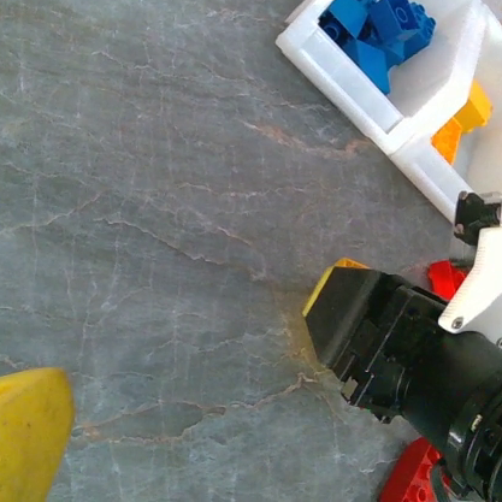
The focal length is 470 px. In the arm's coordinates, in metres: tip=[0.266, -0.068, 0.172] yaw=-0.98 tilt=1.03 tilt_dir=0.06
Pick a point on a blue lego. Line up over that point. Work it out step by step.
Blue lego: pixel (370, 59)
Going straight down, the gripper lands at: (74, 397)
Error right in the picture ≈ 0.168 m
Error up in the picture ≈ 0.245 m
Picture right, in the arm's axes = (cos(yaw), sin(yaw)) = (cos(-0.98), sin(-0.98)) = (0.557, -0.830)
Picture up, in the arm's axes = (-sin(yaw), cos(yaw)) = (0.830, 0.557)
Move = error right * picture right + error up * picture up = 0.168 * (0.557, -0.830) + 0.245 * (0.830, 0.557) = (0.297, -0.003) m
Target = tip + move = (0.266, -0.068) + (0.297, -0.003) = (0.563, -0.071) m
Distance to move = sqrt(0.297^2 + (-0.003)^2) = 0.297 m
Lined up before moving (within 0.02 m)? 0.297 >= 0.02, so no
